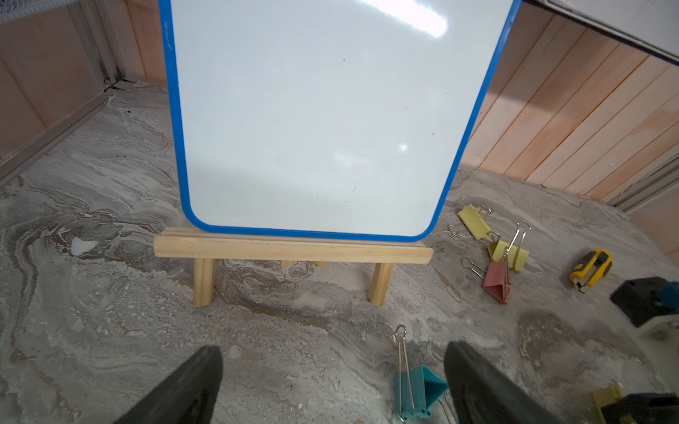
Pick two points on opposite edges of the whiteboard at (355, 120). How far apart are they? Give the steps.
Actual size ≈ 20.7 cm
Edge pixels: (172, 120), (474, 120)
Apparent size = 474 - 172 = 302 px
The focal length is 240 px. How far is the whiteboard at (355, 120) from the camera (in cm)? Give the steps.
Distance from the camera = focal length · actual size / apparent size = 240 · 20.7 / 302 = 16.5 cm
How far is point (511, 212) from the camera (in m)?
0.445
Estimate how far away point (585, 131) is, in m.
0.485
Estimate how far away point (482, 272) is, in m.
0.335
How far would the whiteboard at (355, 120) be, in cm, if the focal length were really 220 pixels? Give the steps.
Distance from the camera = focal length · actual size / apparent size = 220 · 20.7 / 302 = 15.1 cm
